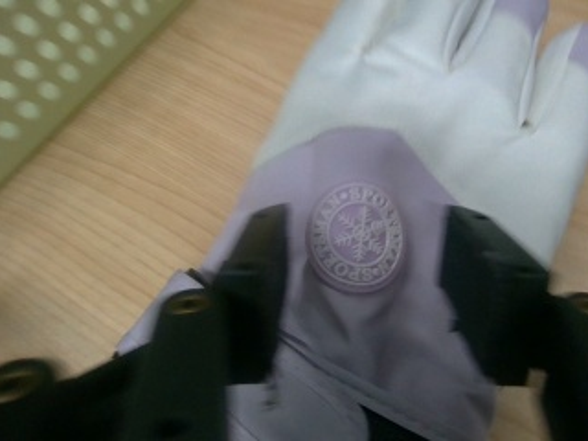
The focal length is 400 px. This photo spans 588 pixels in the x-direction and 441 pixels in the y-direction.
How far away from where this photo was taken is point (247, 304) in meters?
0.071

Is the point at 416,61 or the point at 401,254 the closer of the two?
the point at 401,254

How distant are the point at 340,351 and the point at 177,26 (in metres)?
0.258

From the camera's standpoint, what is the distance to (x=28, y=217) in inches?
8.74

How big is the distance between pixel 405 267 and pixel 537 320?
29 millimetres

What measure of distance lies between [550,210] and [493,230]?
1.03 inches

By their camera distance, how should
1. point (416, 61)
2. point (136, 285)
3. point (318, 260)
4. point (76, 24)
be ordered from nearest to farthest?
1. point (318, 260)
2. point (416, 61)
3. point (136, 285)
4. point (76, 24)

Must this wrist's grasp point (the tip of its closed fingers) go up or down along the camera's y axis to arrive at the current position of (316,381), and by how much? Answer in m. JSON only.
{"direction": "down", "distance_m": 0.027}

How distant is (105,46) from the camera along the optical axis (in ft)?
0.796

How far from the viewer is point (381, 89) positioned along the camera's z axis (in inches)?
4.21

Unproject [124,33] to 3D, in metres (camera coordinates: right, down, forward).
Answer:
(-0.102, -0.113, 0.248)

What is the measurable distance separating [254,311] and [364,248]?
2.9 cm

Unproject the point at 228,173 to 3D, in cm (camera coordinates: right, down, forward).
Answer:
(-3.3, -2.5, 21.2)

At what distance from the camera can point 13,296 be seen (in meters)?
0.203

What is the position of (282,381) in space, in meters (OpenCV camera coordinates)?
(-0.002, 0.033, 0.083)

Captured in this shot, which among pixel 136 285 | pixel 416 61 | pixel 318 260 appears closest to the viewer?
pixel 318 260

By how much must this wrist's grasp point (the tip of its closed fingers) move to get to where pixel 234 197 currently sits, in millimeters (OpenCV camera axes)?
(-48, -18, 94)

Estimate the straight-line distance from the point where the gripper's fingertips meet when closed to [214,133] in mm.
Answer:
141

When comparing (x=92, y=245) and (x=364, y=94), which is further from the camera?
(x=92, y=245)

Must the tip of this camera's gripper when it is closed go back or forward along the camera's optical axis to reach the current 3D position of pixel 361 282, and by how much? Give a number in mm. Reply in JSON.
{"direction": "back", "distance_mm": 26}

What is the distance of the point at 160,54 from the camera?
0.854 ft

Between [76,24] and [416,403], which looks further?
[76,24]

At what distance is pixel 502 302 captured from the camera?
0.066 metres

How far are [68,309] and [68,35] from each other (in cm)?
14.4

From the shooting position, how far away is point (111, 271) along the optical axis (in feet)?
0.656

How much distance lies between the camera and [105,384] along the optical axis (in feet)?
0.203
